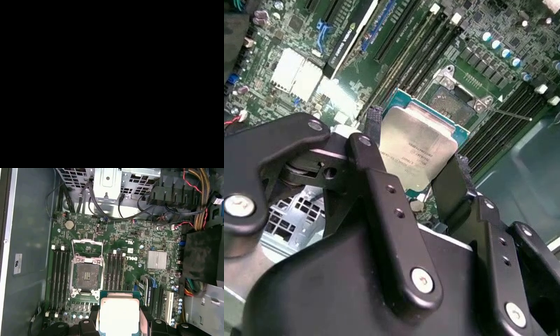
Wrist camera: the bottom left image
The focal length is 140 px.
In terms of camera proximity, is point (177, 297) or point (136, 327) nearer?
point (136, 327)

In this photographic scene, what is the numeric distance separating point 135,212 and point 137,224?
37 millimetres

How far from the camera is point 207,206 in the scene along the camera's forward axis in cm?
24.8

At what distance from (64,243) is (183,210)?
28.6cm

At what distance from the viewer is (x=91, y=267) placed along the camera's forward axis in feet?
1.044

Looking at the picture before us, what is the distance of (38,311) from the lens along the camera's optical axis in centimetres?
29.1

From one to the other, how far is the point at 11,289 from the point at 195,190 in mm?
353

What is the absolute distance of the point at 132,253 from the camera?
0.327 meters

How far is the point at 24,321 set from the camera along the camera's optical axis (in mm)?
239

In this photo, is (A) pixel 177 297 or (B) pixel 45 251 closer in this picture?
(B) pixel 45 251

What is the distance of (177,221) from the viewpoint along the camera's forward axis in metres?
0.331

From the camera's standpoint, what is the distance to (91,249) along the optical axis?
0.322 m

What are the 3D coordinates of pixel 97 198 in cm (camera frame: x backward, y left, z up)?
(-24.8, 2.5, 9.9)

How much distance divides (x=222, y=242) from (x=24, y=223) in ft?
1.018

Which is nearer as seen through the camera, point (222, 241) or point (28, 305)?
point (222, 241)

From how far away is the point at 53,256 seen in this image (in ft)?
1.025

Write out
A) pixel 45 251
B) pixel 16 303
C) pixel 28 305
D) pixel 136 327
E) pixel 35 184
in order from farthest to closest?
pixel 45 251 → pixel 28 305 → pixel 35 184 → pixel 16 303 → pixel 136 327

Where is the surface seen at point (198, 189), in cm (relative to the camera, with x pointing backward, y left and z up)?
(-24.3, -15.4, 11.4)

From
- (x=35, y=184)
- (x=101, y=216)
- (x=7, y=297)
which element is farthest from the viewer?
(x=101, y=216)

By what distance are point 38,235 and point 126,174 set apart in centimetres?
20.2

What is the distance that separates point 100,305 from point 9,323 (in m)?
0.147

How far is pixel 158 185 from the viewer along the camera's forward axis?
0.256 metres

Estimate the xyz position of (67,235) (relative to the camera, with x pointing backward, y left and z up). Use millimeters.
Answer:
(-319, 99, 40)
